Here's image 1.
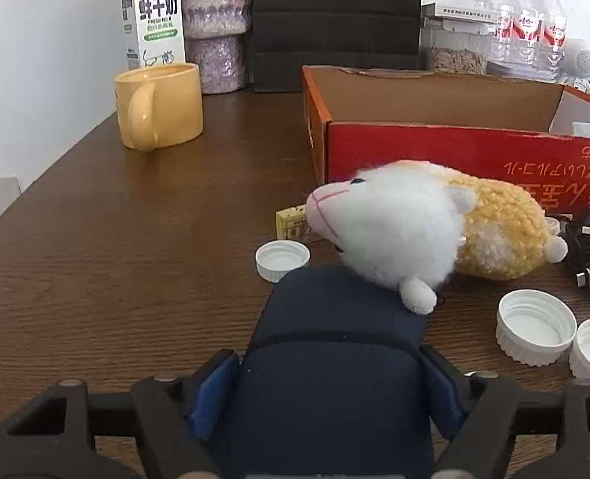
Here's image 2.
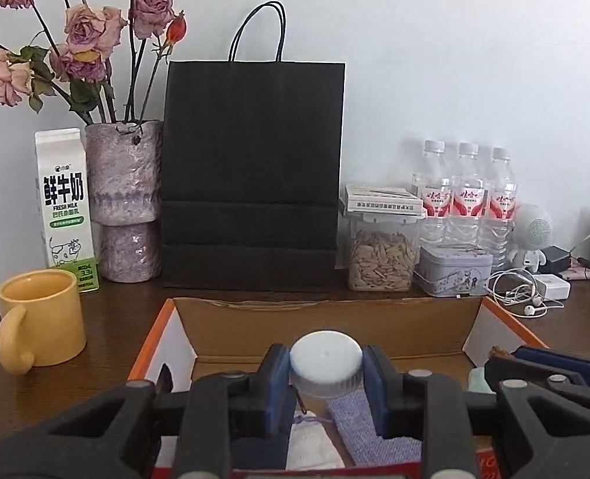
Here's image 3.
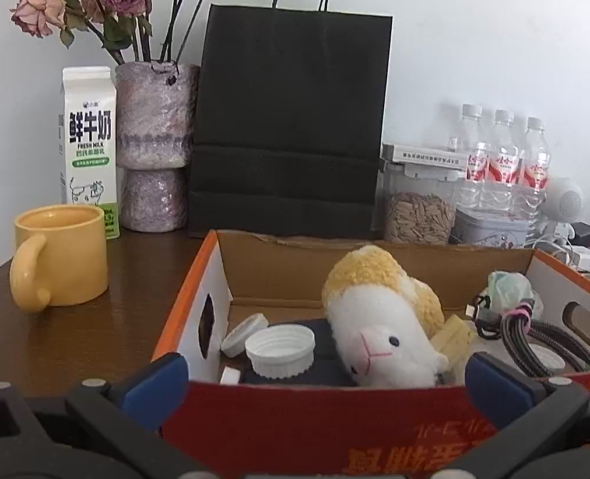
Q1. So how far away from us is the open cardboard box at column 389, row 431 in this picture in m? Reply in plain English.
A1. Approximately 0.181m.

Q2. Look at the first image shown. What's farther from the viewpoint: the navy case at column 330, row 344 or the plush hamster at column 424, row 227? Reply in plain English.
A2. It would be the plush hamster.

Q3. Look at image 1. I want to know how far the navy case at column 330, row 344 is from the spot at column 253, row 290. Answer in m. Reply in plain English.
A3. About 0.113m apart.

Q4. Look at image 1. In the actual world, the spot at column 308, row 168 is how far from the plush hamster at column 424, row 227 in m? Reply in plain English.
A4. Around 0.236m.

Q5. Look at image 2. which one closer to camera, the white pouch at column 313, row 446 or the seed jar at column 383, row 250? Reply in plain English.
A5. That's the white pouch.

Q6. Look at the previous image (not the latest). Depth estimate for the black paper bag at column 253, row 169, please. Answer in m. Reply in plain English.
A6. I'd say 0.598m.

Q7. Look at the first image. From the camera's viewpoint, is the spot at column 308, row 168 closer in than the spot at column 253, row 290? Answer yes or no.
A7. no

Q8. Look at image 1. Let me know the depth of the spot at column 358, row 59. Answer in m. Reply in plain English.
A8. The spot at column 358, row 59 sits about 0.626m away.

